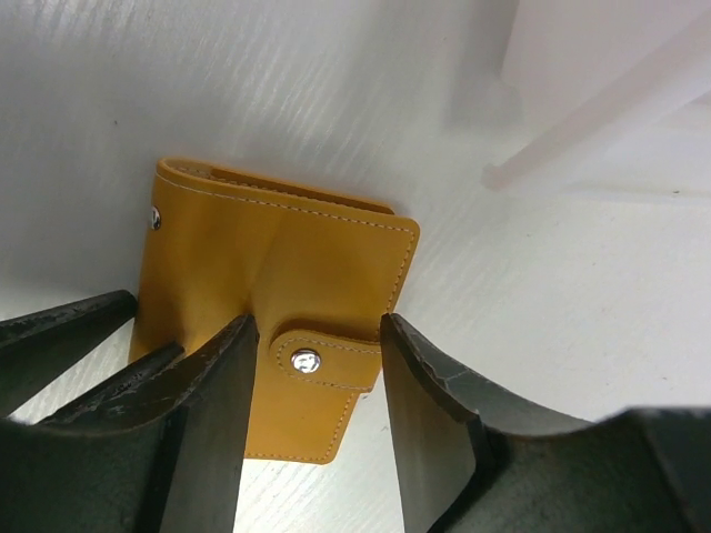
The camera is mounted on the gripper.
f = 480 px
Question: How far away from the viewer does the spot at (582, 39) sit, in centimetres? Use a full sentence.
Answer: Measured from the camera, the spot at (582, 39) is 14.2 centimetres away.

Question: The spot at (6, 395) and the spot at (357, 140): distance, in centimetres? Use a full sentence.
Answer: The actual distance between the spot at (6, 395) and the spot at (357, 140) is close to 11.5 centimetres.

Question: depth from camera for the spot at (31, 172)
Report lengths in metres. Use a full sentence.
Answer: Seen from the camera, the spot at (31, 172) lies at a depth of 0.125 metres.

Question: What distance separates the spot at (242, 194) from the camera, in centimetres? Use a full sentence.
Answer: Seen from the camera, the spot at (242, 194) lies at a depth of 12.9 centimetres.

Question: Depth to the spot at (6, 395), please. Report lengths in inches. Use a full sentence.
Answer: In this image, the depth of the spot at (6, 395) is roughly 4.5 inches.

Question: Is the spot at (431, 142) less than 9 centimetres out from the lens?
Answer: No

